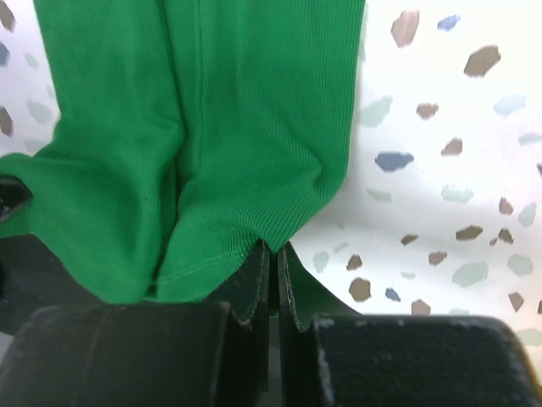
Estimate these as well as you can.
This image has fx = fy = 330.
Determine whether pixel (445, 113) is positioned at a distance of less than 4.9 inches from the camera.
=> no
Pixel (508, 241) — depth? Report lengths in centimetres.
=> It's 18.5 centimetres away.
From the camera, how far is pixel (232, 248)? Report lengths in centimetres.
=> It's about 14.6 centimetres away.
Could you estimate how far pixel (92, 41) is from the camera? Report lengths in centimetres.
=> Depth: 18.7 centimetres.
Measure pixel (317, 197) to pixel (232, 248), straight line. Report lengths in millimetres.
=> Around 51 millimetres.
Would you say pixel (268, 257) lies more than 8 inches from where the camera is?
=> no
